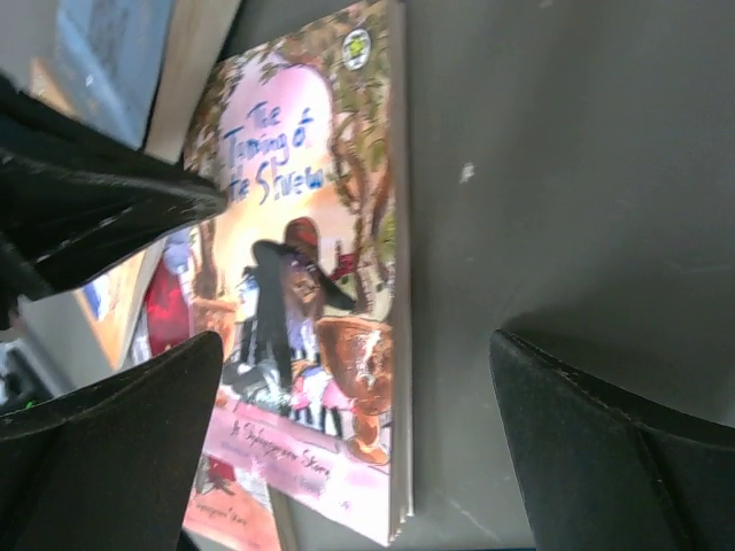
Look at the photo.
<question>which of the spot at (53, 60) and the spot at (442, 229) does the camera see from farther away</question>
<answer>The spot at (53, 60)</answer>
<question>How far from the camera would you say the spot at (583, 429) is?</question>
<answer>Around 0.088 m</answer>
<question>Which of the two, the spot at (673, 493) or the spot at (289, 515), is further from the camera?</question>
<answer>The spot at (289, 515)</answer>
